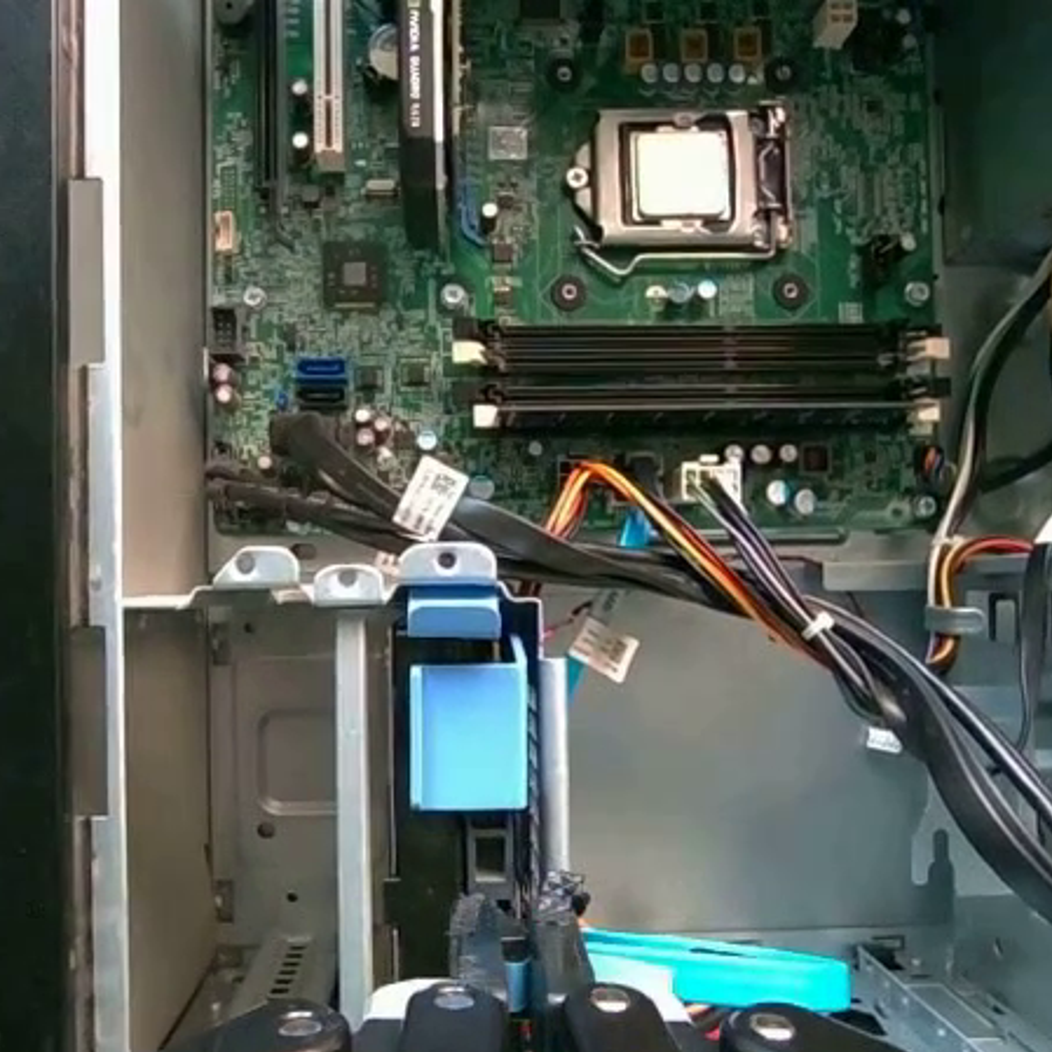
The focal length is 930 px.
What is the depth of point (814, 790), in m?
0.326
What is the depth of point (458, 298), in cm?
30.6
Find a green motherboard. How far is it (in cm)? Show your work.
Pixel: (324, 275)
Edge pixels: (212, 269), (933, 269)
Size in pixels = 933 - 212 = 721 px
Physical size ≈ 24.3 cm
Distance from the camera = focal length * physical size / size in pixels = 930 * 24.3 / 721 = 31.3 cm
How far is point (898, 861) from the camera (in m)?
0.326
